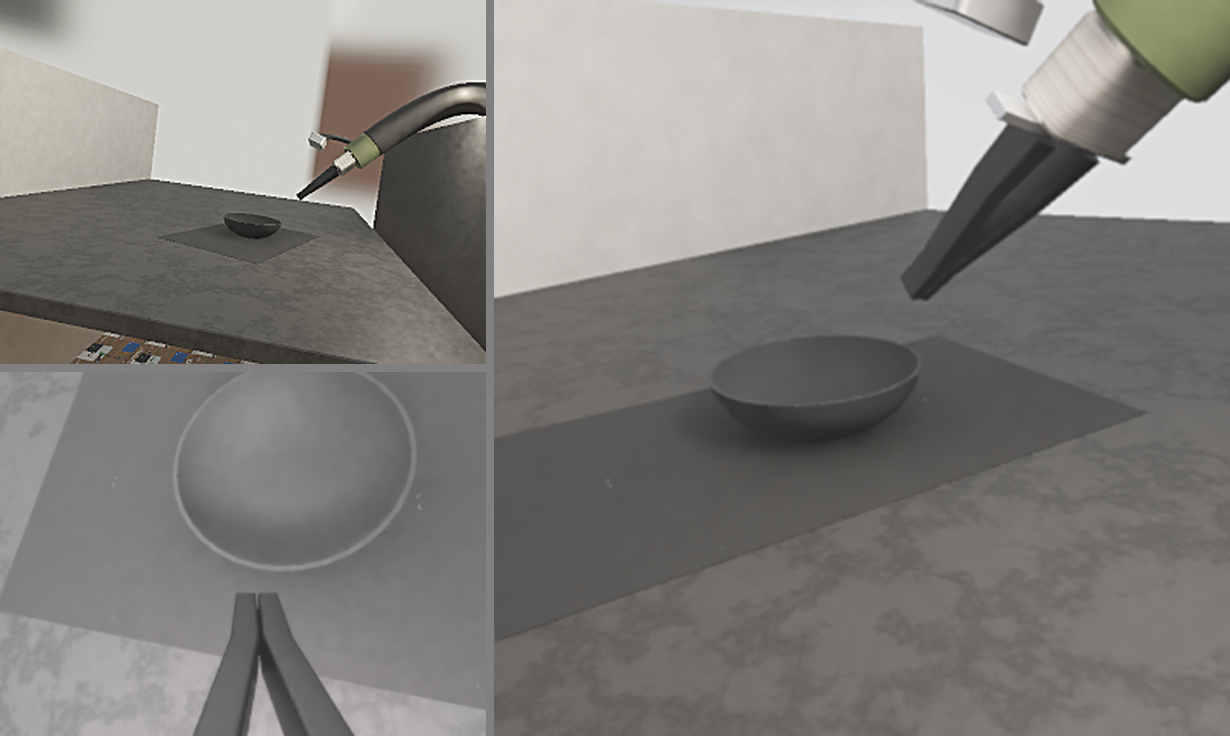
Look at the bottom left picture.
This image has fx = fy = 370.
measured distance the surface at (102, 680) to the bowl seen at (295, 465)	220 millimeters
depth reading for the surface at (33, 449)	362 millimeters
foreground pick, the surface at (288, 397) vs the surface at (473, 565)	the surface at (473, 565)
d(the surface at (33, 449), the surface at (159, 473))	148 millimeters
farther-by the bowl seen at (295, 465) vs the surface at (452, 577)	45 millimeters
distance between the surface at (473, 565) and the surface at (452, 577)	16 millimeters
